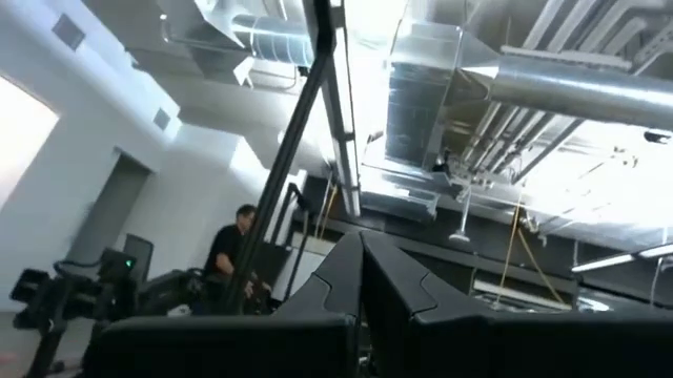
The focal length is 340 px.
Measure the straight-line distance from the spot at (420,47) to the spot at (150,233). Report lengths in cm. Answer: 332 centimeters.
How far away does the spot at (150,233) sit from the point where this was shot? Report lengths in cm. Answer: 375 centimeters.
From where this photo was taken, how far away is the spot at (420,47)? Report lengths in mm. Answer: 2172 millimeters.
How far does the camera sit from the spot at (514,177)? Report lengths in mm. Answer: 3316 millimeters.
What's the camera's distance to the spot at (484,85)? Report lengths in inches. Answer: 83 inches.
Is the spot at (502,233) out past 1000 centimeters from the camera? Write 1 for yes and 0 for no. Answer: 0
